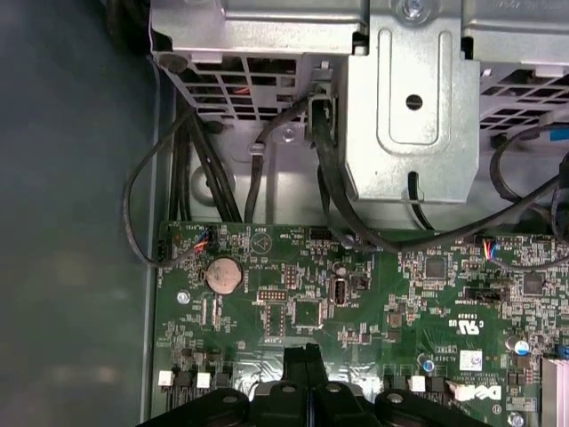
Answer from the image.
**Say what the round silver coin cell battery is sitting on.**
The battery is on the green circuit board.

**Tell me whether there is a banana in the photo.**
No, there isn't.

**Out of the flat circuit board at pixel [356, 303] and the surface at [554, 84], which one is the farther away? Tell me briefly.**
Looks like the flat circuit board at pixel [356, 303].

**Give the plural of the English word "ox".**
Oxen

**How far off is the surface at [116, 387] from whoever took this picture in m? Tell me briefly.**
Its depth is about 0.17 m.

**Please tell me the depth of the surface at [114, 149] as seen from the camera. [m] Tell me briefly.**
Approximately 0.15 m.

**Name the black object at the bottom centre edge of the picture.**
A robot gripper

